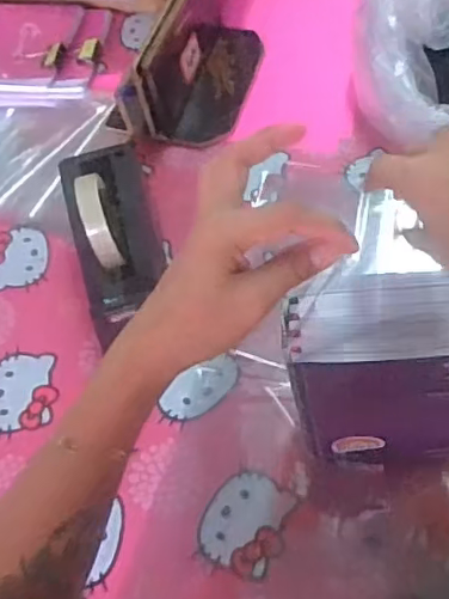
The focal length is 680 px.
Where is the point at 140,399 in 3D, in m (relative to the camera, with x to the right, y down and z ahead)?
(-0.045, 0.055, 0.394)

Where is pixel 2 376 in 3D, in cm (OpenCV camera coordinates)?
(-22.0, 7.4, 72.8)

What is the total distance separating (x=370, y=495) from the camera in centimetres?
60.1

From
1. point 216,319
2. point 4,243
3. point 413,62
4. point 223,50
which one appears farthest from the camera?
point 223,50

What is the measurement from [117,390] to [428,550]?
338mm

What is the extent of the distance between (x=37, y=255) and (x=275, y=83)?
35.7 centimetres

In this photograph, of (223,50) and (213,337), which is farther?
(223,50)

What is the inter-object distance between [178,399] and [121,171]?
0.237 metres

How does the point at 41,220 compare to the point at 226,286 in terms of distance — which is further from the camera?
the point at 41,220

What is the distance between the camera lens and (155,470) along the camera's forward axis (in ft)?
2.140

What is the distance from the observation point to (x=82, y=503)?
39.8 centimetres

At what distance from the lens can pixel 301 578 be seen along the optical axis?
23.30 inches

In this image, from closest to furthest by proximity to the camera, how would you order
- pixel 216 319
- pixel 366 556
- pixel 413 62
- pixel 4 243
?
pixel 216 319
pixel 366 556
pixel 413 62
pixel 4 243

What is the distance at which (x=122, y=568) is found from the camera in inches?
24.35

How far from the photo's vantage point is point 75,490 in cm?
39.6

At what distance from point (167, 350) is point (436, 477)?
12.90 inches

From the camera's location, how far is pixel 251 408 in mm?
653

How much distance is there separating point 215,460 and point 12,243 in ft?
1.161

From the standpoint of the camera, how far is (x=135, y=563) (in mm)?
619

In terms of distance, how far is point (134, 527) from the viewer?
2.074ft

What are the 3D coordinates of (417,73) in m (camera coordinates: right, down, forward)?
(0.210, -0.246, 0.710)

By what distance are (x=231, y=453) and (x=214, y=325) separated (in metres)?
0.293

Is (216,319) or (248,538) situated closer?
(216,319)
